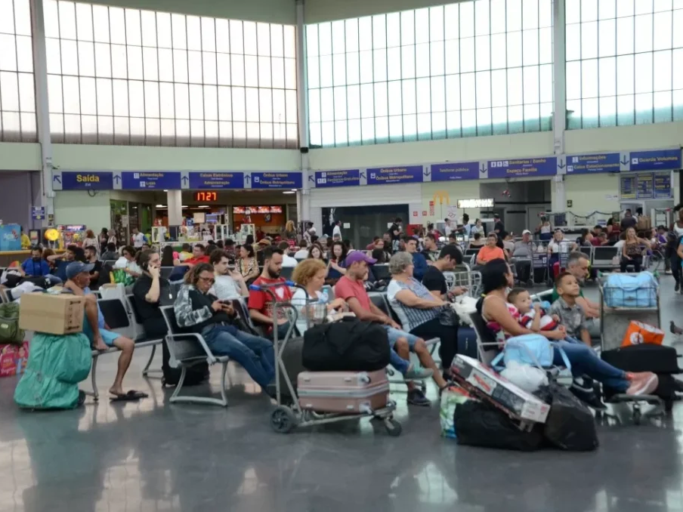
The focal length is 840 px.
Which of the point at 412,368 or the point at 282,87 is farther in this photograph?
the point at 282,87

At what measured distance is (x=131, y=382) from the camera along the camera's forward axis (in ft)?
29.1

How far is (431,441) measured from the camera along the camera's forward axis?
6031mm

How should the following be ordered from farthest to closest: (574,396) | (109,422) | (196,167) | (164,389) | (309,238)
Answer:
1. (196,167)
2. (309,238)
3. (164,389)
4. (109,422)
5. (574,396)

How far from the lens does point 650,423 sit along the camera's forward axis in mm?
6316

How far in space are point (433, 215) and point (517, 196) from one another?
437 centimetres

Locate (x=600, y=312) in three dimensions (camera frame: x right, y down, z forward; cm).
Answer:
(241, 52, 778)

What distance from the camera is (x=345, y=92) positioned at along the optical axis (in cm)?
3575

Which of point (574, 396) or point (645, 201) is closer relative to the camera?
point (574, 396)

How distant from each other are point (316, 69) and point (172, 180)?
8.10 meters

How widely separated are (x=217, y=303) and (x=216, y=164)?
2739 centimetres

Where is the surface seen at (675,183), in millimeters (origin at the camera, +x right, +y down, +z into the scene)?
(11652, -2515, 29156)

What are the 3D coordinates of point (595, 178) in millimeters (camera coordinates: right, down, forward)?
(9203, -2803, 30281)

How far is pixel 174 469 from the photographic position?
218 inches

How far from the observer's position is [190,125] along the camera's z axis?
34531 mm

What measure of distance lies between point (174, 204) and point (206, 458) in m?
29.6

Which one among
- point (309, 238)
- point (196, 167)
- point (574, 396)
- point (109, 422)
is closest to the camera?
point (574, 396)

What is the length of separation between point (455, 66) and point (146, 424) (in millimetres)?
28830

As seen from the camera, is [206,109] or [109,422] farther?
[206,109]

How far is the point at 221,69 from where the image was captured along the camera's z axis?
115 ft

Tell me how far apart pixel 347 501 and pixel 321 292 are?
3.11 meters

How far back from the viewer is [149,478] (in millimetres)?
5340

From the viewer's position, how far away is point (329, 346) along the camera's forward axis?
6.29 m
